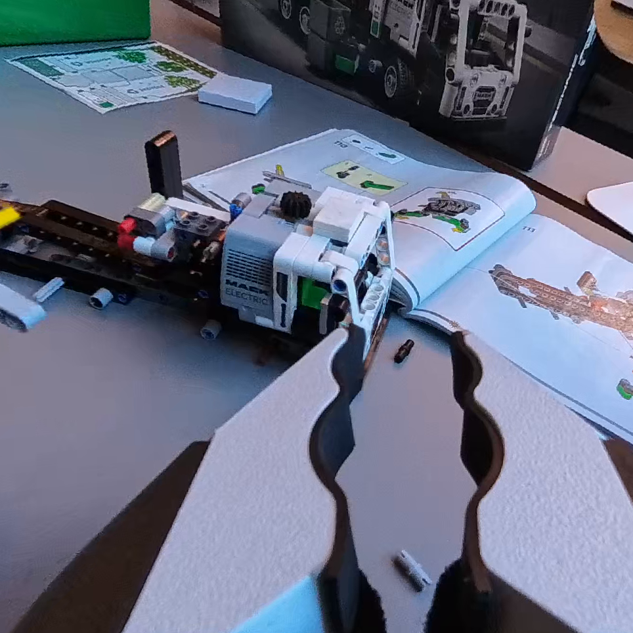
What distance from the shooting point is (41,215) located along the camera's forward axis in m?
0.30

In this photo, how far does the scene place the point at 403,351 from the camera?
26.9cm

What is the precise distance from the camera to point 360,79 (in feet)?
1.77

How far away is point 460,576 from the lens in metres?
0.18

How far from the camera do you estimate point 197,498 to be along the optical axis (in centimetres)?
8.4

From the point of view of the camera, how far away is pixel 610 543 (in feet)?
0.21

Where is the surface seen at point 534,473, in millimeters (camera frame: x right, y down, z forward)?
(36, 26, 79)

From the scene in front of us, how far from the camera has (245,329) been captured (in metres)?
0.28

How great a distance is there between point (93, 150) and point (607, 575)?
1.388 ft

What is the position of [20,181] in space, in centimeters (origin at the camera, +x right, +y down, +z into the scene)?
(-17.1, -7.6, 37.3)

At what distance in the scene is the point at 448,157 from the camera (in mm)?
479

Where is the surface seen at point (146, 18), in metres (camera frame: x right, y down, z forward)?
(-0.152, -0.278, 0.594)

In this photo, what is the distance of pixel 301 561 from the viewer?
2.76 inches
